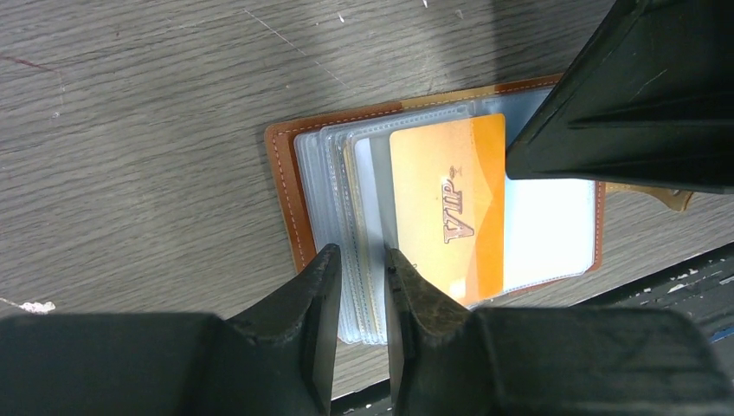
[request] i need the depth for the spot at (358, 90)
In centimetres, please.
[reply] about 15.2 cm
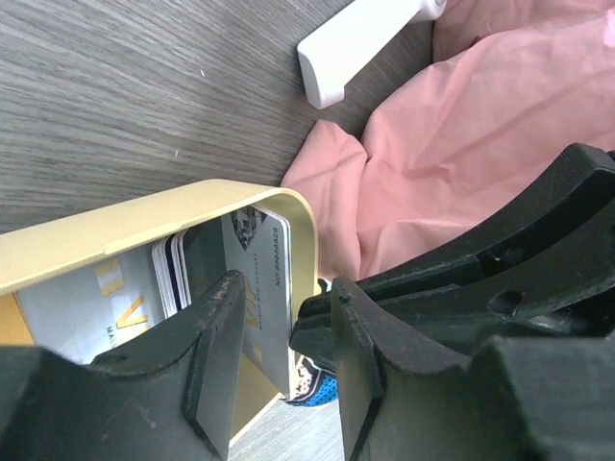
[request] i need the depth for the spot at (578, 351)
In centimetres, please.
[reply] about 3.4 cm
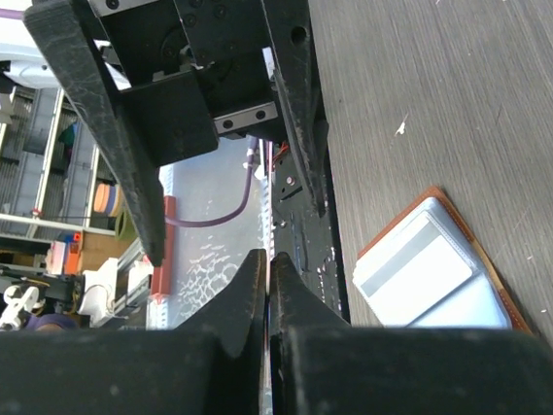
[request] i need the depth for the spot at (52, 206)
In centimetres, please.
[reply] about 351.9 cm
